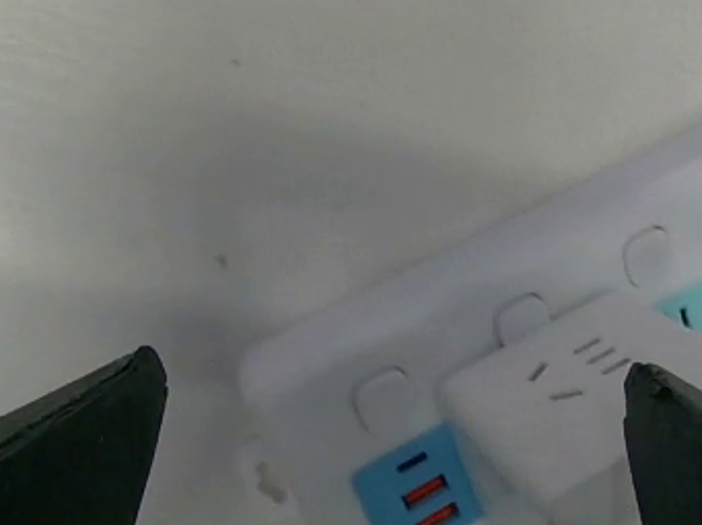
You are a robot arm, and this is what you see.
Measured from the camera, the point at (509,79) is 23 centimetres away.
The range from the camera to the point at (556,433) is 17 centimetres.
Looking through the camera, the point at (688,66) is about 24 centimetres away.
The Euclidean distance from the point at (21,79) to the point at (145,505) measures 12 centimetres.
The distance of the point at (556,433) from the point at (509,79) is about 10 centimetres.
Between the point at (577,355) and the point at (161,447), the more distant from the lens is the point at (161,447).
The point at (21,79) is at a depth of 19 centimetres.
